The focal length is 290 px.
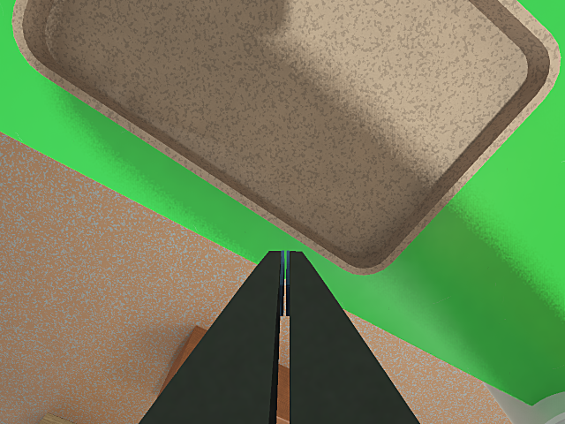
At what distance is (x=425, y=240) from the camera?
9.59 inches

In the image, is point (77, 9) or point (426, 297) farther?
point (426, 297)

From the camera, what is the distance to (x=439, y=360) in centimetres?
140.2

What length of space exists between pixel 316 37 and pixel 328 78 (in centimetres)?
2.7

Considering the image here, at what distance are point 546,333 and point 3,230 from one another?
172.0 centimetres

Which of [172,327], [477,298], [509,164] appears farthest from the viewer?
[172,327]

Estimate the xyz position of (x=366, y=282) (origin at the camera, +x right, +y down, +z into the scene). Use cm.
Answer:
(7.5, 6.3, 25.8)

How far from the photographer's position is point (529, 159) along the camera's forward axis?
220 mm

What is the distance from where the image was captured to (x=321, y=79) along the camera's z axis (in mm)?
202

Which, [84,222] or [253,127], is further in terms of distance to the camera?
[84,222]

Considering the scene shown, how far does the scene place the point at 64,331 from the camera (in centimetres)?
139.1

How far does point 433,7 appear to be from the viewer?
0.613 ft

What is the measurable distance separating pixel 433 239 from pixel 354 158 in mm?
100

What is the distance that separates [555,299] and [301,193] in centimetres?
25.2

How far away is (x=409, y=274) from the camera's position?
25.5 cm

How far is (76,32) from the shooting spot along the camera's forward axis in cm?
19.6

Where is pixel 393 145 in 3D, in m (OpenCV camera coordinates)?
(0.083, -0.050, 0.216)

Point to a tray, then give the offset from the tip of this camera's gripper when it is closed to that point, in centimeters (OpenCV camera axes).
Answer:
(307, 100), offset (1.7, -10.2, 8.3)
